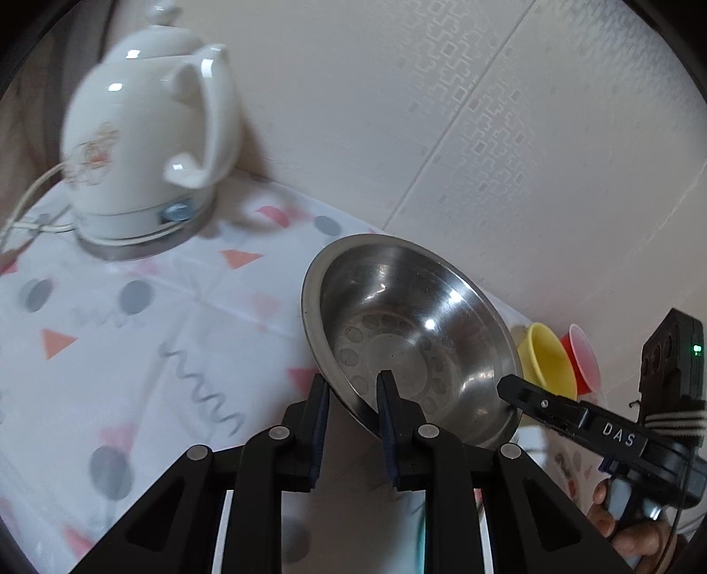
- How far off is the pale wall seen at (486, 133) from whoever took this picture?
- About 0.210 m from the camera.
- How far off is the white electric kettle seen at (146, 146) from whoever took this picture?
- About 0.107 m from the camera.
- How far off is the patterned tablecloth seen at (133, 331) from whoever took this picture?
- About 0.133 m from the camera.
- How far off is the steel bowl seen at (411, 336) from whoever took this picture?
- About 0.213 m from the camera.
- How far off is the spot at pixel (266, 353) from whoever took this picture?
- About 0.169 m from the camera.
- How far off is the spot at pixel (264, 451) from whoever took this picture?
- About 0.067 m from the camera.
